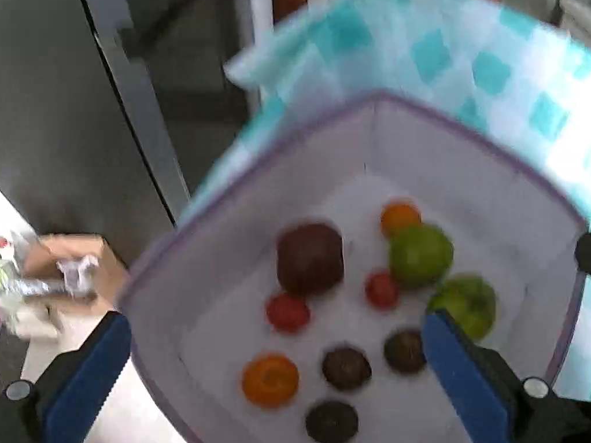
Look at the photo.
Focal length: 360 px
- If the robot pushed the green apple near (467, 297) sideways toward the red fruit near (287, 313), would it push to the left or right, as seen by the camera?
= left
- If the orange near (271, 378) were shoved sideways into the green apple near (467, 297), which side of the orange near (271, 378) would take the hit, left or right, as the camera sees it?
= right
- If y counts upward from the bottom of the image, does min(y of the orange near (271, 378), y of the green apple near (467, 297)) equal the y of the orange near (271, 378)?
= yes
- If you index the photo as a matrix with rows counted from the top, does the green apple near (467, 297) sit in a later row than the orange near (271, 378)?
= no
